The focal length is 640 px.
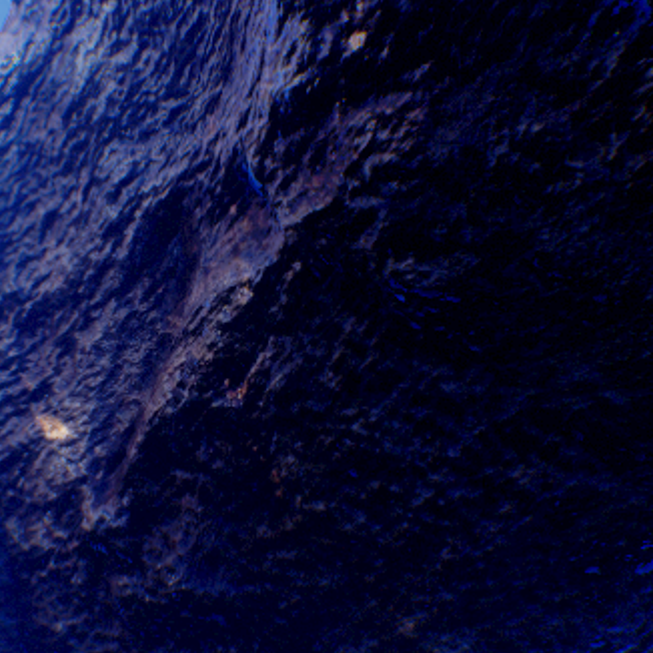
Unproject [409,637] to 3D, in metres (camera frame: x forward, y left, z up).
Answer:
(2.58, -0.31, -1.24)

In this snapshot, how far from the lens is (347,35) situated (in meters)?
2.03

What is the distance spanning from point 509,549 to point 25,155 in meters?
3.74

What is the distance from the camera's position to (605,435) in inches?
84.5

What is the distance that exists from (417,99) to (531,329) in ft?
2.52

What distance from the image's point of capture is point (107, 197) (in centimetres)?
352

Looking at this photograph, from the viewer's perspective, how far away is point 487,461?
229cm

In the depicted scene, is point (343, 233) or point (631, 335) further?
point (343, 233)

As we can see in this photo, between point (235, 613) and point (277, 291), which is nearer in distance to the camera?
point (277, 291)

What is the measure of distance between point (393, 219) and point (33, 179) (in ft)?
9.95

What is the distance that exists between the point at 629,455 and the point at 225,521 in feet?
5.05

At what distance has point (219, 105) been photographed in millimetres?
3021

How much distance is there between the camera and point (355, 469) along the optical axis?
7.97 feet

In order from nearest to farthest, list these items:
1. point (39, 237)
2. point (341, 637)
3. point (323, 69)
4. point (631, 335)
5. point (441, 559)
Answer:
point (631, 335)
point (323, 69)
point (441, 559)
point (341, 637)
point (39, 237)

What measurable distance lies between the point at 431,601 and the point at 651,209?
1.54 meters

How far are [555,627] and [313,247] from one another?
1.61 m

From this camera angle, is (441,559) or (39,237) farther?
(39,237)

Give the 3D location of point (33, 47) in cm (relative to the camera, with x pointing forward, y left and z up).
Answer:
(417, 201, 190)

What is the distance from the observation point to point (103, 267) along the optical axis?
347 cm

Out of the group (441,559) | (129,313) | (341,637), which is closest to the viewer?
(441,559)

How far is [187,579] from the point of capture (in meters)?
2.79

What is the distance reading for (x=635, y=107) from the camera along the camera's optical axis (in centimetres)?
176

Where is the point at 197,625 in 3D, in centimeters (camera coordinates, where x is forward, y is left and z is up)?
(285, 60, -139)
